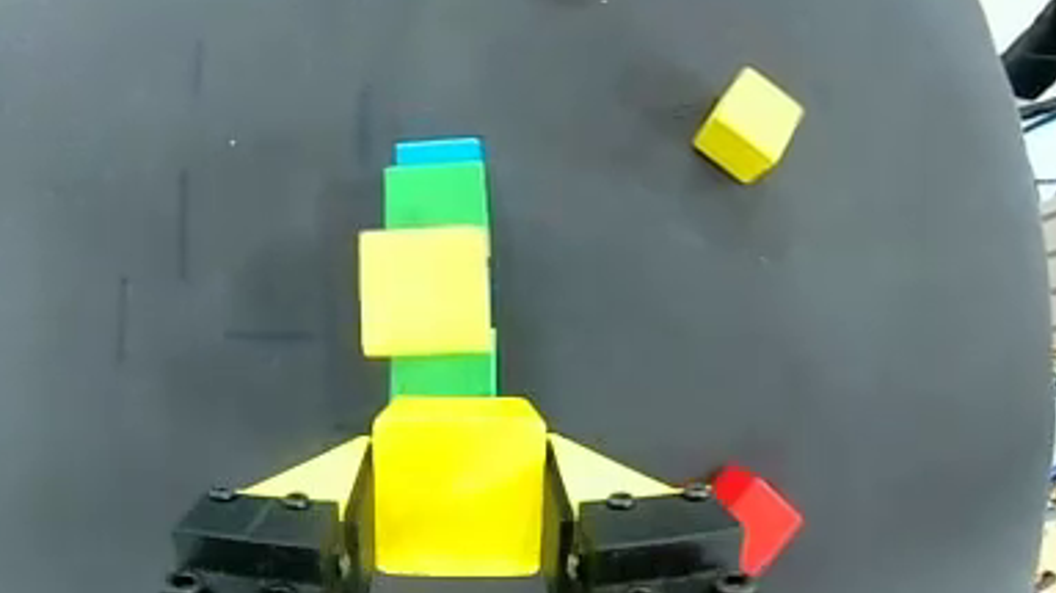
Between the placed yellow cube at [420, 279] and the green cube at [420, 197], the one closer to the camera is the placed yellow cube.
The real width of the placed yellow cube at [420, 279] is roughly 31 mm.
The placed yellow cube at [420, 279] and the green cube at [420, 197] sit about 40 mm from each other.
